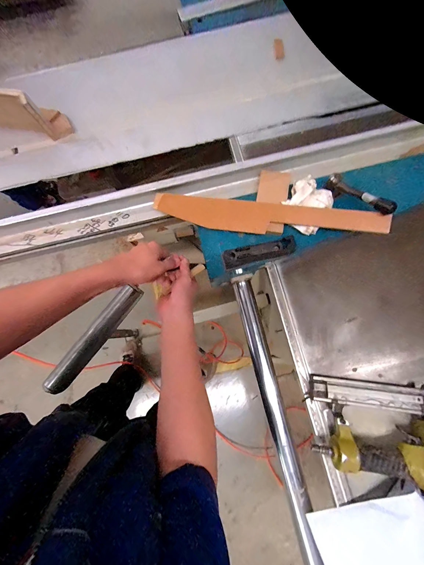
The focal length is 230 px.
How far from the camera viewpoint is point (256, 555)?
3.572ft

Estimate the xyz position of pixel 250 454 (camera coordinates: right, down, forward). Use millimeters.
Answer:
(199, 886, 1197)

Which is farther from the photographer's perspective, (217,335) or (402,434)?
(217,335)

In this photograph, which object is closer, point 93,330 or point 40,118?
point 93,330

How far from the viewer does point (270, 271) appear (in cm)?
51.5

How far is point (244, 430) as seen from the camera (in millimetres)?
1210

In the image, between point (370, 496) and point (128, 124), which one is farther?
point (128, 124)

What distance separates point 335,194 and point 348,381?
37.7 centimetres

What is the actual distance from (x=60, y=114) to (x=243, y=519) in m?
1.789

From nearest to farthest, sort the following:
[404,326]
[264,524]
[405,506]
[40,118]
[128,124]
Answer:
[405,506]
[404,326]
[40,118]
[128,124]
[264,524]

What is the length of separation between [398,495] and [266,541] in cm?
112.0

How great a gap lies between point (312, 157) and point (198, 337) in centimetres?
101.4

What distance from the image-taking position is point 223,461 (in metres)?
1.202

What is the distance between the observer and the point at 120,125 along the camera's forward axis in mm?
716

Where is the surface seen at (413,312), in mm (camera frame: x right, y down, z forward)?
(404, 60, 468)

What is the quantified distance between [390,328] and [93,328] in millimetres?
627

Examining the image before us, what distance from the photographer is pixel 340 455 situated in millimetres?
389

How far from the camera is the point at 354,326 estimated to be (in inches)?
18.77

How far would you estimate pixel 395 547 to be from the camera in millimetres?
382

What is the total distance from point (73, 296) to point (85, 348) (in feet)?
0.790

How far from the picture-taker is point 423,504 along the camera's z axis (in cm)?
38.1

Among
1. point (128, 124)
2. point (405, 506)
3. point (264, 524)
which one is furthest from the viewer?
point (264, 524)

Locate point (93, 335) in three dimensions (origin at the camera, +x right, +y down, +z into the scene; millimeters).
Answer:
(-265, 119, 522)
